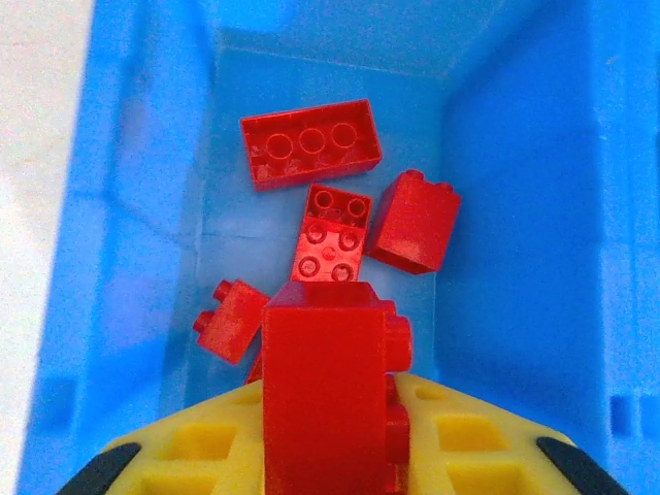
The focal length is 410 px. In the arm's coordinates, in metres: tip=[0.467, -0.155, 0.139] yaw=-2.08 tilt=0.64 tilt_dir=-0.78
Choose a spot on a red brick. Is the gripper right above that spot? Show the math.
Red brick: at (328, 382)
Spot straight below the gripper: (337, 397)
Error right in the image: about -0.008 m
Error up in the image: about 0.010 m
Image right, in the arm's axes = (cos(yaw), sin(yaw)) = (cos(-2.08), sin(-2.08)) = (-0.487, -0.873)
Image up, in the arm's axes = (-sin(yaw), cos(yaw)) = (0.873, -0.487)
Move = error right * image right + error up * image up = -0.008 * (-0.487, -0.873) + 0.010 * (0.873, -0.487) = (0.013, 0.002) m
New position = tip + move = (0.467, -0.155) + (0.013, 0.002) = (0.480, -0.153) m
Distance to move = sqrt(0.013^2 + 0.002^2) = 0.013 m
Lined up (within 0.02 m)? 0.013 < 0.02, so yes
